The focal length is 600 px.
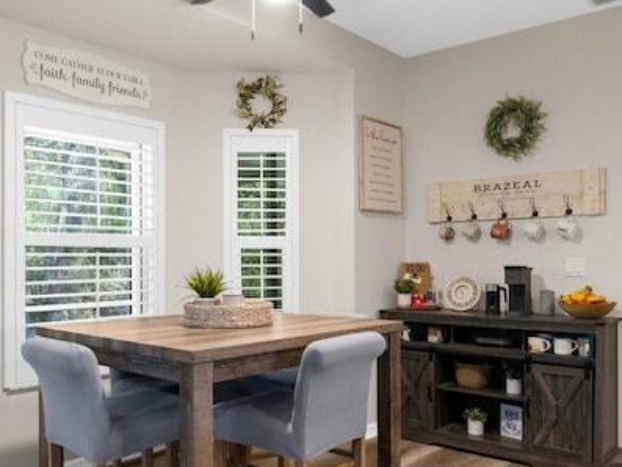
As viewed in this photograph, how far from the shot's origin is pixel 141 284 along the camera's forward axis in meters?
3.78

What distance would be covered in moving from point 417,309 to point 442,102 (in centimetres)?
154

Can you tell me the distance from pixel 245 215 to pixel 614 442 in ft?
8.93

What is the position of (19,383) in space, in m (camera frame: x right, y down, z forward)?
(-1.53, 0.79, 3.20)

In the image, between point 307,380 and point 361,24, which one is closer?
point 307,380

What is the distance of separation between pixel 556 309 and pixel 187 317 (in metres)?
2.40

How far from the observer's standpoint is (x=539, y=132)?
12.9ft

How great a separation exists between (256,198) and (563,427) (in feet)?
7.91

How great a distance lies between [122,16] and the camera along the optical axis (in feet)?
10.5

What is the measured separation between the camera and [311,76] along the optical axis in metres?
4.24

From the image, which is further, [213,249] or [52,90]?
[213,249]

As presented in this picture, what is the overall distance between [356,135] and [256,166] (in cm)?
73

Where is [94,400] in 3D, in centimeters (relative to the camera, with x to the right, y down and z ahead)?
(-77, 60, 215)

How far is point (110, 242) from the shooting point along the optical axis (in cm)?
363

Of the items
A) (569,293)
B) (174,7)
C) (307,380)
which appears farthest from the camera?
(569,293)

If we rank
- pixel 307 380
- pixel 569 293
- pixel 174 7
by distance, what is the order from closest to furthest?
1. pixel 307 380
2. pixel 174 7
3. pixel 569 293

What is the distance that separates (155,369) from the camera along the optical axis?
2.17 m

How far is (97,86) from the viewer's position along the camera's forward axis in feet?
11.8

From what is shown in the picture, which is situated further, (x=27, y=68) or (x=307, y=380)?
(x=27, y=68)

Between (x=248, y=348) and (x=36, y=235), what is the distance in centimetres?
176

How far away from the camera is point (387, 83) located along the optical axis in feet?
14.7

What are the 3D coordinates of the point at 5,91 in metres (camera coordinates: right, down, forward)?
(-1.59, -0.74, 3.21)

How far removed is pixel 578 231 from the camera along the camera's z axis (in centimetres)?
374
